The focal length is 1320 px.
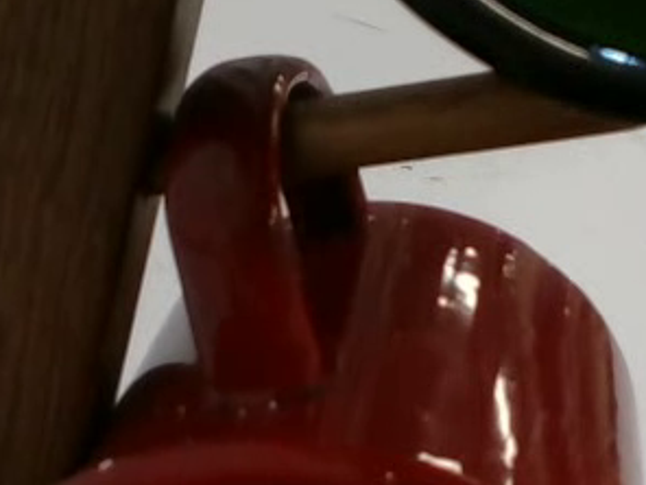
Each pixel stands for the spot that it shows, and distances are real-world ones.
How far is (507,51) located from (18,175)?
78mm

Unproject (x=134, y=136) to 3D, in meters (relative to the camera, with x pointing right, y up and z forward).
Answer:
(-0.024, 0.013, 0.168)

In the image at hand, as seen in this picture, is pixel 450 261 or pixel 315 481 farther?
pixel 450 261

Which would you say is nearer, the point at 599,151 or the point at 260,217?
the point at 260,217

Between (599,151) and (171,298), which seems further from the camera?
(599,151)

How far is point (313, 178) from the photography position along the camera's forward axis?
175 millimetres

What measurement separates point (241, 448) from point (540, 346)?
5.4 cm

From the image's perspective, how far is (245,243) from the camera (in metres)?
0.161

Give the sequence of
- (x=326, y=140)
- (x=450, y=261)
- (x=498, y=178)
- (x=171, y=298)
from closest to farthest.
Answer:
(x=326, y=140) → (x=450, y=261) → (x=171, y=298) → (x=498, y=178)

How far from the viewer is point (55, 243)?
174mm

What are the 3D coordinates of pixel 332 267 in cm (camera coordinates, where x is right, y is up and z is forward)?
(0.1, -0.3, 18.5)

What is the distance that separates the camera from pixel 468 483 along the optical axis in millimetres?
149

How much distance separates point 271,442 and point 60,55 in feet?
0.174

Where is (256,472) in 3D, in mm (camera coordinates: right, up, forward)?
(-8, -26, 149)

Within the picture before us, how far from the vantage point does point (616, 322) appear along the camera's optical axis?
1.450ft

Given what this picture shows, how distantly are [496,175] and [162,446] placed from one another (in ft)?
1.216

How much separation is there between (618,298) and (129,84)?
12.62 inches

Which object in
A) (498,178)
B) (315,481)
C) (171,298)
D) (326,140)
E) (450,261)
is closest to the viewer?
(315,481)

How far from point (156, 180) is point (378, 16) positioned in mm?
448

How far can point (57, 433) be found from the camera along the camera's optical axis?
0.622 ft

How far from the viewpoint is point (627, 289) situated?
1.514 ft

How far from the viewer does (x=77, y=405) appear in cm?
18.7

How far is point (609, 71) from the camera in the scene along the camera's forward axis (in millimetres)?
114
